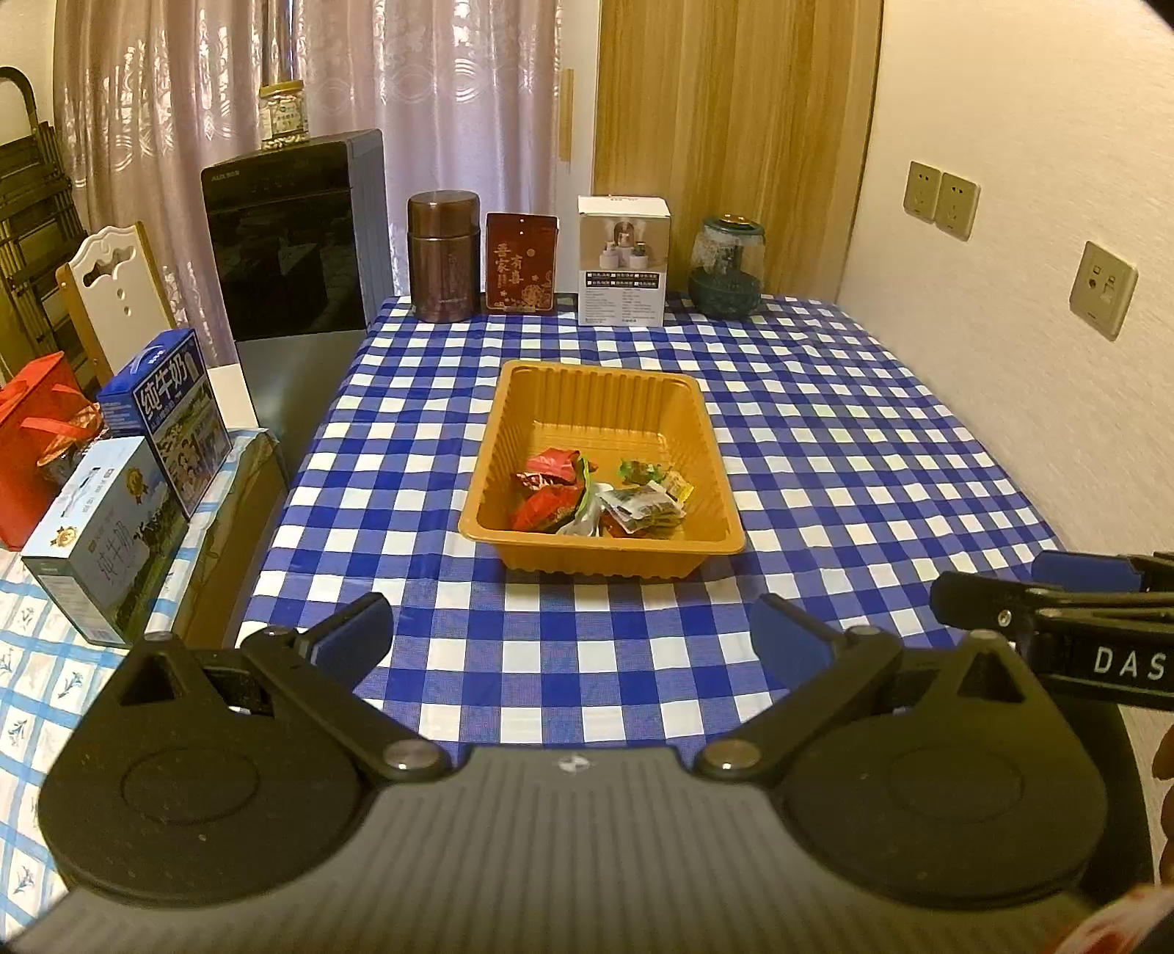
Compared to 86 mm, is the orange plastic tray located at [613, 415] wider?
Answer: yes
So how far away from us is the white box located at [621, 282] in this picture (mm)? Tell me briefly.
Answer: Its depth is about 788 mm.
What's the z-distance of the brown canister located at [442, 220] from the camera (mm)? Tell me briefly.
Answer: Somewhere near 731 mm.
